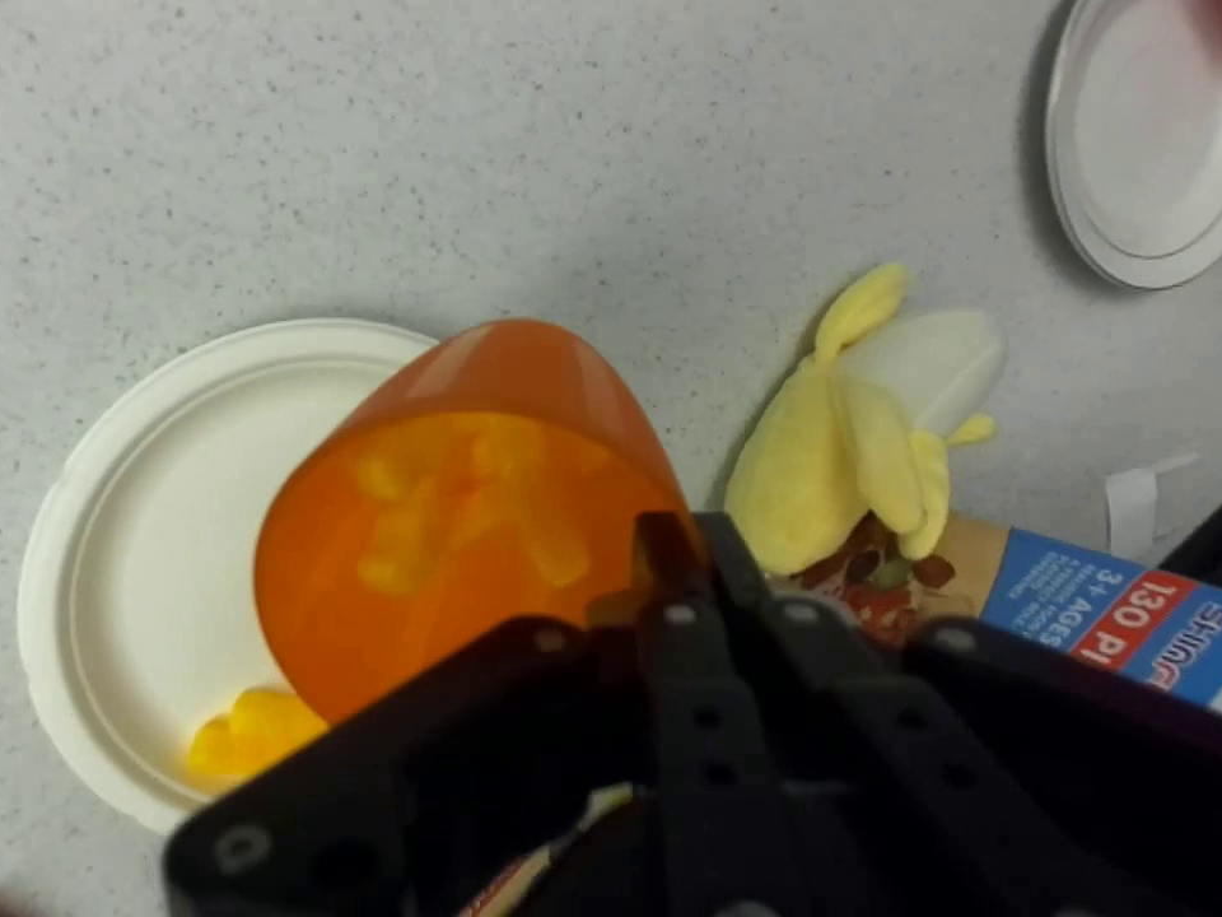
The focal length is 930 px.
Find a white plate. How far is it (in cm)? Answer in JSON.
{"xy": [140, 634], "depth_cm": 28.9}
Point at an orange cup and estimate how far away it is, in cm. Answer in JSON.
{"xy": [452, 517], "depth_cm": 20.2}
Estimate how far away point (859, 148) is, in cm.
36.4
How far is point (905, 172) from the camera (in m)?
0.375
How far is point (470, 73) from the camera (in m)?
0.300
